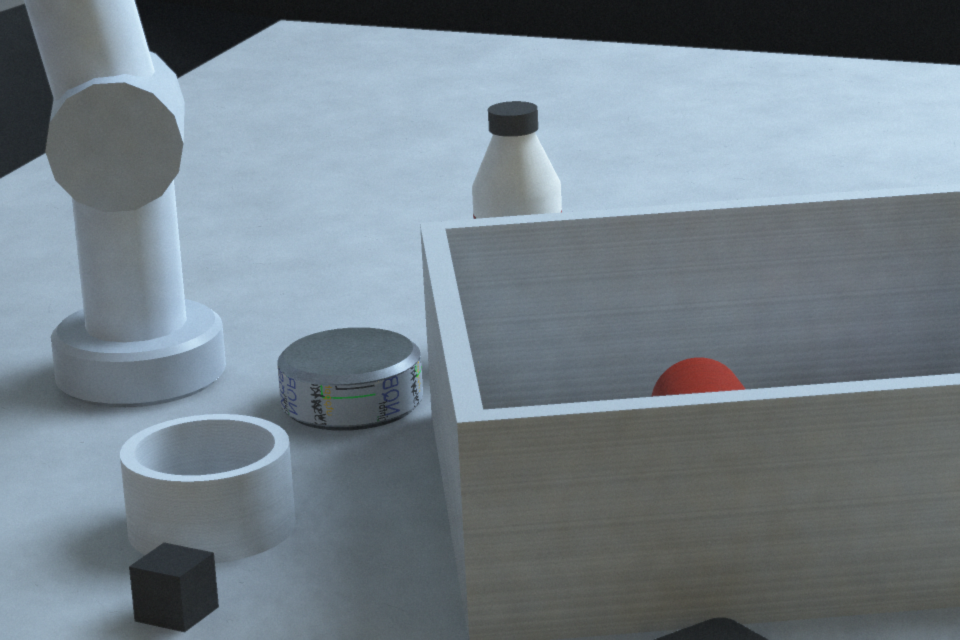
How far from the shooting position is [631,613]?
1.445 meters

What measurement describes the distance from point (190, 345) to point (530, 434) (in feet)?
1.334

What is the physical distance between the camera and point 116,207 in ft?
5.642

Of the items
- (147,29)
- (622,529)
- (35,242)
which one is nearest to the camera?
(622,529)

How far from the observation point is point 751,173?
2.120 meters

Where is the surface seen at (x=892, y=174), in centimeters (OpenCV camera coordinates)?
(29.7, -10.5, 210.2)

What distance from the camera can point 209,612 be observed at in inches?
58.72

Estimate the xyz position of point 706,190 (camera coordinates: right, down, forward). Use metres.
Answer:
(0.162, -0.093, 2.089)

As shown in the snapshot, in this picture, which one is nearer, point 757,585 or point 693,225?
point 757,585

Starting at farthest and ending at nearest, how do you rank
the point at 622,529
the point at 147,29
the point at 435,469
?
the point at 147,29 → the point at 435,469 → the point at 622,529

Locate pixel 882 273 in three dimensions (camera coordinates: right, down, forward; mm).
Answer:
(234, -27, 1700)

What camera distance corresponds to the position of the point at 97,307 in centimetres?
176.3

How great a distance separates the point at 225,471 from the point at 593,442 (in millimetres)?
287

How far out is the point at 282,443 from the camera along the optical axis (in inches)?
61.90

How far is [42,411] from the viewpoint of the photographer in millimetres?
1760

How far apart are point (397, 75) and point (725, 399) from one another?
1041 mm

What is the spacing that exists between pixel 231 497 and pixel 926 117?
87.0cm

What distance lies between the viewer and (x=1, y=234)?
2075mm

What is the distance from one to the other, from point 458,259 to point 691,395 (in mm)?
291

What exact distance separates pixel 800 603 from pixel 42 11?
22.71 inches

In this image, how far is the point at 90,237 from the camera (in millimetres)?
1747

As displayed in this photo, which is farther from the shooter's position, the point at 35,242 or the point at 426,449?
the point at 35,242
